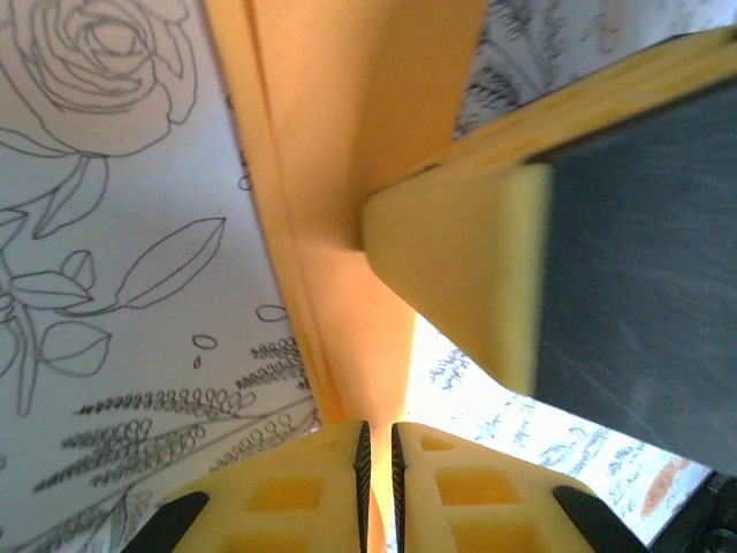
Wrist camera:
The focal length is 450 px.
What is the depth value of point <250, 46>?
Estimated at 6.9 centimeters.
Does the camera see point <704, 123> at a greater distance than point <55, 487>?
No
Calculate the distance from point <350, 116> to point <55, 487>.
They're about 8.0 centimeters apart.
Along the viewing direction, how far away is point <138, 309>?
I'd estimate 7.1 centimeters.
